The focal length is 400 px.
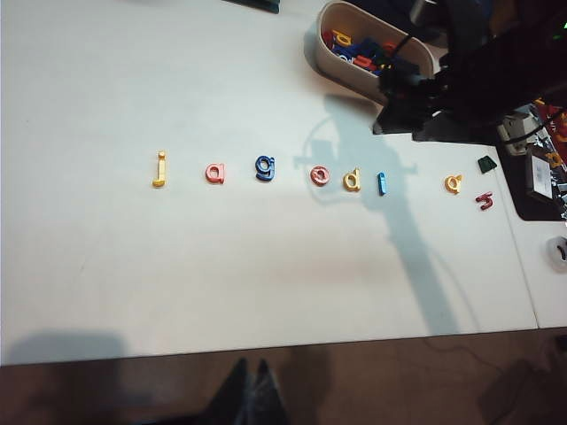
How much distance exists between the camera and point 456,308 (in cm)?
51.9

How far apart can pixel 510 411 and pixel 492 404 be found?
7.1 centimetres

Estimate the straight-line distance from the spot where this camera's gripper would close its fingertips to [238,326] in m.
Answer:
0.334

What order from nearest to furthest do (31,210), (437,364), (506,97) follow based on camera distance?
(506,97) < (31,210) < (437,364)

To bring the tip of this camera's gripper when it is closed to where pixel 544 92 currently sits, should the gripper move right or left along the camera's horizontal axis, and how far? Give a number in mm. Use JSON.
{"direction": "right", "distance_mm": 185}

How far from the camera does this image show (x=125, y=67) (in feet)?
1.572

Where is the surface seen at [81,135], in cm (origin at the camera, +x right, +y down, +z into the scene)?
(-22.4, -8.4, 43.2)

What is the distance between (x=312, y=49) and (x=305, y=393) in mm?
809

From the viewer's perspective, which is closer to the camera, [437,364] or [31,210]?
[31,210]

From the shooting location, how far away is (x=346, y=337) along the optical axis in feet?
1.485

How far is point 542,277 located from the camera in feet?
1.941

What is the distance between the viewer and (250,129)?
1.667 feet

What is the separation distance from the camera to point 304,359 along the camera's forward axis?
1.040 meters

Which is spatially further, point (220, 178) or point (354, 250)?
point (354, 250)

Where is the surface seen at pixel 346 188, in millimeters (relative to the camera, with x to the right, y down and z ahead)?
(73, -33, 525)

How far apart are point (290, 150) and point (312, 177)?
1.82 inches

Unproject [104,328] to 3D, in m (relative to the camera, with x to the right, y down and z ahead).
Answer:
(-0.173, 0.107, 0.375)

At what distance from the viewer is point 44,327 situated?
36.0cm

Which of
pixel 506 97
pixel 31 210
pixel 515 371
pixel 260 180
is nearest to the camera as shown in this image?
pixel 506 97

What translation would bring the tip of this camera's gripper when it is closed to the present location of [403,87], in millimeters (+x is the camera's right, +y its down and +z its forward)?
(102, -142, 236)

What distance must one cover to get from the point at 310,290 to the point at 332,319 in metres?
0.040

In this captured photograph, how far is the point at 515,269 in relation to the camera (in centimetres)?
57.9

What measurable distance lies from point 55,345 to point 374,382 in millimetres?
912

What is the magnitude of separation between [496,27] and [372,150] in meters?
0.371

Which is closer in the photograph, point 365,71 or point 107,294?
point 107,294

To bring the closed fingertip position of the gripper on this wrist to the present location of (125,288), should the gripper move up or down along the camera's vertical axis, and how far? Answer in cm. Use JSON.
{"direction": "down", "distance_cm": 3.5}

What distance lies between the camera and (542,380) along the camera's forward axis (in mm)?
1277
